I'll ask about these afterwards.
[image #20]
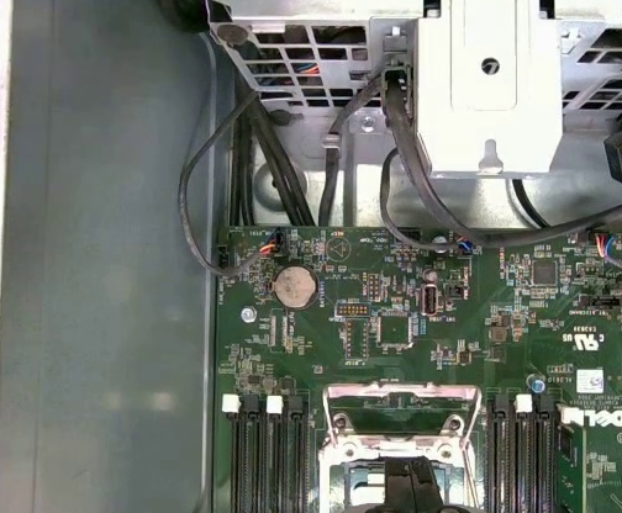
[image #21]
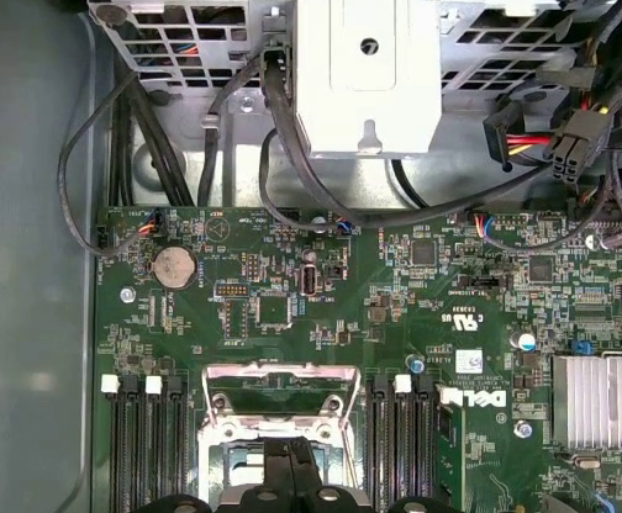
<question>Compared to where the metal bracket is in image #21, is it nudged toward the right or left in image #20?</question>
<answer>Right.</answer>
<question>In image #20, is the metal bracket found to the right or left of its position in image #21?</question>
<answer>Right.</answer>
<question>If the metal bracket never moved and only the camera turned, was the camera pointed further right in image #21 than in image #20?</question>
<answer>Yes.</answer>
